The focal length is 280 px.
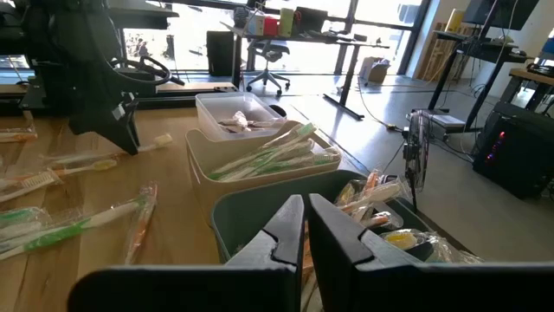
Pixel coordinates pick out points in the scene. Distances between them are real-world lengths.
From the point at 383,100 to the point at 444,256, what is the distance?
378.6 cm

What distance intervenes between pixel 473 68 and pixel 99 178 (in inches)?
224.89

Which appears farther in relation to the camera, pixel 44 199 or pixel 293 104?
pixel 293 104

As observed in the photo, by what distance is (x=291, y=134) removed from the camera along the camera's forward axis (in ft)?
1.43

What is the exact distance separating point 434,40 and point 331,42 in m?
3.27

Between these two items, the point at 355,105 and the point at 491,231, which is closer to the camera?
the point at 491,231

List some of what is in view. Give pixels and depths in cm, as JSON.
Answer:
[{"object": "grey bin", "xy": [260, 204], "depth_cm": 31.5}]

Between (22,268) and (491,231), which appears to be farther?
(491,231)

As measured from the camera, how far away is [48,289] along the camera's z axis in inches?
10.14

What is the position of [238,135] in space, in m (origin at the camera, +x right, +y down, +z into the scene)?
(-0.069, -0.031, 0.442)

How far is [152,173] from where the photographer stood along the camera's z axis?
1.407ft

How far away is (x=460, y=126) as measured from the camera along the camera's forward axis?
2831mm

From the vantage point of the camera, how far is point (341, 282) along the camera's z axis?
6.7 cm

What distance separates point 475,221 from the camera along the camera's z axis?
1779 mm

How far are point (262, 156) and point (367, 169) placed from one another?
1871 millimetres

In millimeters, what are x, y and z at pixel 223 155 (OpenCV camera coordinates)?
(-89, 0, 431)

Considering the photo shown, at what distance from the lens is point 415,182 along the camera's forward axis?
1743 millimetres

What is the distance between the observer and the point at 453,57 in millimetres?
2976
